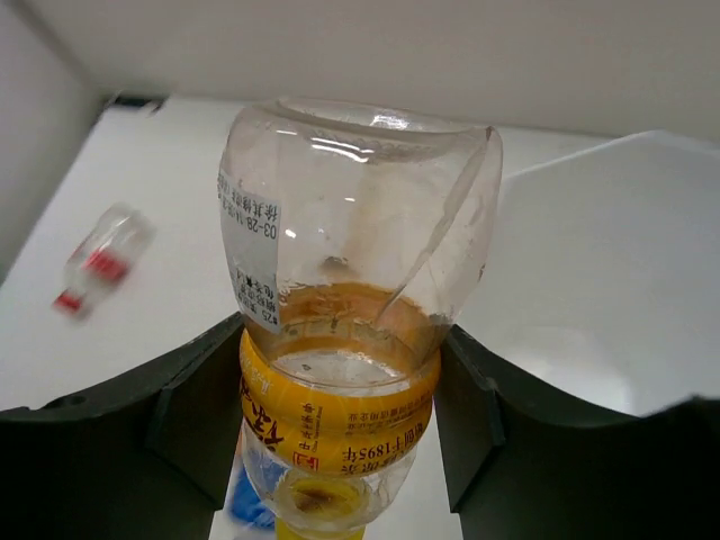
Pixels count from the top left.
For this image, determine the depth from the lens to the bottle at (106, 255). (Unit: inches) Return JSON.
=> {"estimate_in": 24.6}
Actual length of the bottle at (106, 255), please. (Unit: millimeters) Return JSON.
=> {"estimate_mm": 180}
